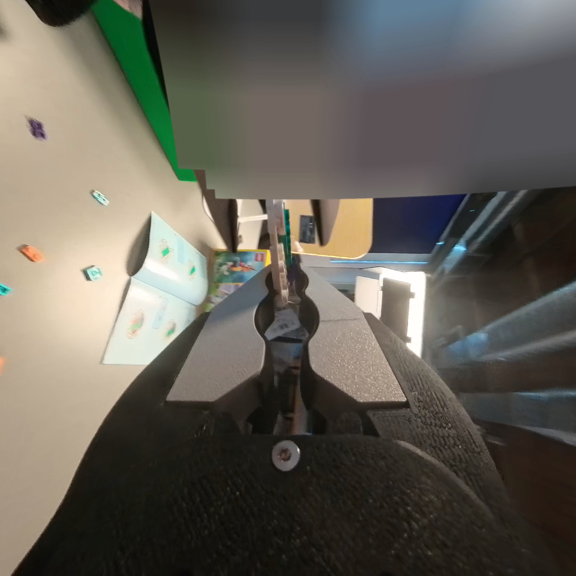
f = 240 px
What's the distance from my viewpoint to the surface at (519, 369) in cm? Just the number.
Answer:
288.7
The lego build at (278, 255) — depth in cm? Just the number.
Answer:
10.2
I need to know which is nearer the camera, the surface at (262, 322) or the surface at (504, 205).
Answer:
surface at (262, 322)
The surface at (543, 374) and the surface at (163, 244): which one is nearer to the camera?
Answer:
surface at (163, 244)
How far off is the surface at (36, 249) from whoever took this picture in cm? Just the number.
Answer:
25.4
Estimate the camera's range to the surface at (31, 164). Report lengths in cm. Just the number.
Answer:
24.7
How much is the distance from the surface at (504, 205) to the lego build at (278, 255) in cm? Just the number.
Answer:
362.8
